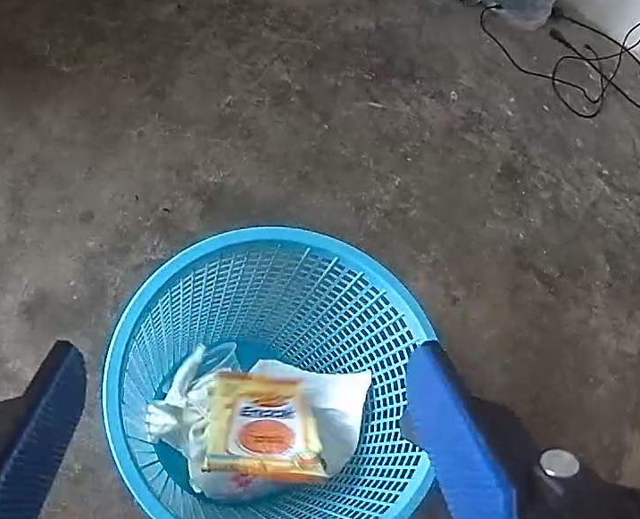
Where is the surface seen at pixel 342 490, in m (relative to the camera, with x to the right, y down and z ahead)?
(0.024, 0.202, 0.449)

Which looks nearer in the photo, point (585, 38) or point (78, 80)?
point (78, 80)

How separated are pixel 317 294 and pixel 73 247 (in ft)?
0.94

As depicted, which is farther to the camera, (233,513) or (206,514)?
(233,513)

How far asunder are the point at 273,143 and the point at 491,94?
0.44 metres

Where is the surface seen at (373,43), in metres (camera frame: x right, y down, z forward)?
(0.096, -0.353, 0.855)

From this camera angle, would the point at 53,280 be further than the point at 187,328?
Yes

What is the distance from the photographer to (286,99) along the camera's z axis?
2.448 ft

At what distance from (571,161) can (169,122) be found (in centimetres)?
69.6

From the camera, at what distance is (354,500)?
0.42 metres

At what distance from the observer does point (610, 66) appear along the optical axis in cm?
112.5

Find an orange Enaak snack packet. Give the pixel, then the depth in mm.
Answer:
(262, 433), 467 mm

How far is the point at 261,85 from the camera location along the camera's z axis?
74.2 centimetres

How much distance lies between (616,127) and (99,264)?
1.02m

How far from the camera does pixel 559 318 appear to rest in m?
0.76

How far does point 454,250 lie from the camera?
737 millimetres

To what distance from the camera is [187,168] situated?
25.62 inches

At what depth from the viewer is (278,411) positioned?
480 millimetres

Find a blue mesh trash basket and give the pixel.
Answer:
(311, 277)
